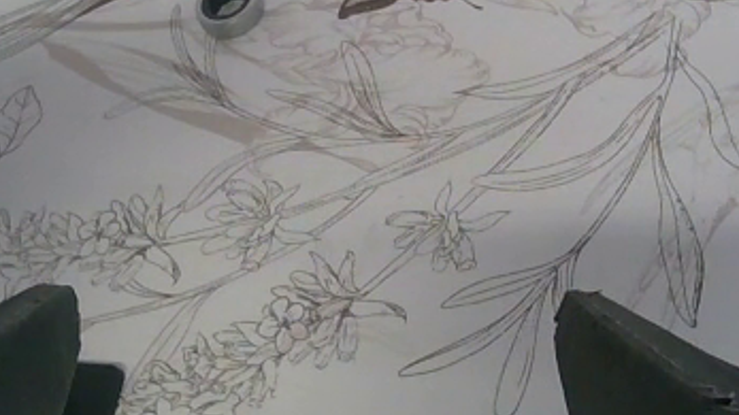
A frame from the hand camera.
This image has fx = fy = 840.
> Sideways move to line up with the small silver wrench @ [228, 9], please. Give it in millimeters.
Left: 44 millimeters
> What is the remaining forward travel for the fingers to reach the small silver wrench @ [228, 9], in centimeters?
Around 25.9 centimeters
